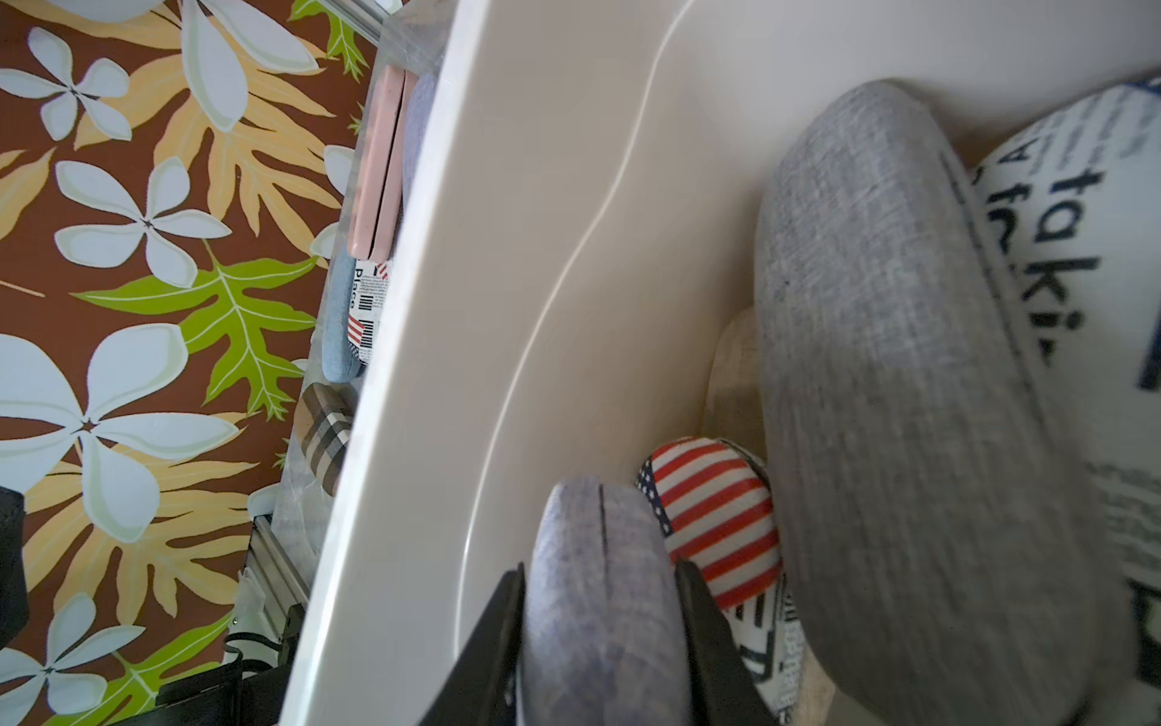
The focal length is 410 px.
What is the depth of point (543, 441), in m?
0.12
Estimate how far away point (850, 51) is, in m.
0.12
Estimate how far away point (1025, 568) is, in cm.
6.5
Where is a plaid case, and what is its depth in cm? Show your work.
Pixel: (320, 414)
Edges: (311, 468), (331, 387)
Size in pixels = √((331 − 311)² + (468 − 387)²) = 83 px
True size ≈ 8.7 cm
Depth = focal length × true size / size in pixels = 410 × 8.7 / 83 = 43.0 cm
